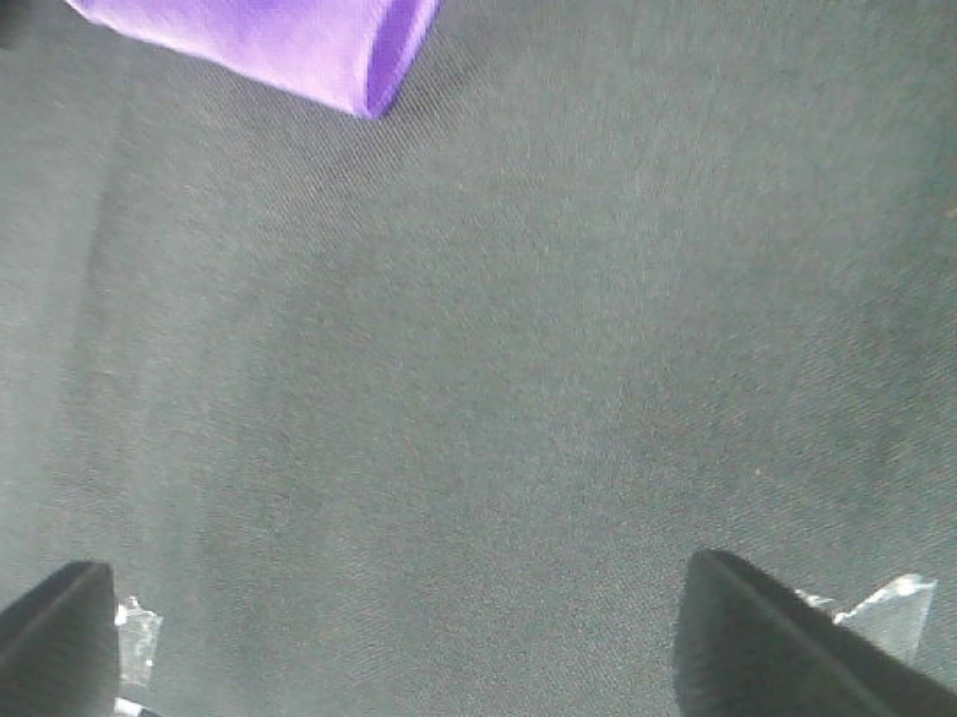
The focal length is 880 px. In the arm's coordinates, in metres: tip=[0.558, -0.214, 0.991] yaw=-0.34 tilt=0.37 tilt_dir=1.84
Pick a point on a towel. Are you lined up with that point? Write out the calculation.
Towel: pixel (288, 39)
Going straight down, the gripper lands at: (506, 434)
Gap right in the picture ≈ -0.083 m
Gap up in the picture ≈ 0.150 m
Picture right, in the arm's axes = (cos(yaw), sin(yaw)) = (cos(-0.34), sin(-0.34)) = (0.943, -0.333)
Picture up, in the arm's axes = (-sin(yaw), cos(yaw)) = (0.333, 0.943)
Move = gap right × picture right + gap up × picture up = -0.083 × (0.943, -0.333) + 0.150 × (0.333, 0.943) = (-0.028, 0.169) m
New position = tip + move = (0.558, -0.214) + (-0.028, 0.169) = (0.530, -0.045) m
Length of the move = √((-0.028)² + 0.169²) = 0.171 m
Lined up (within 0.02 m)? 0.171 ≥ 0.02, so no
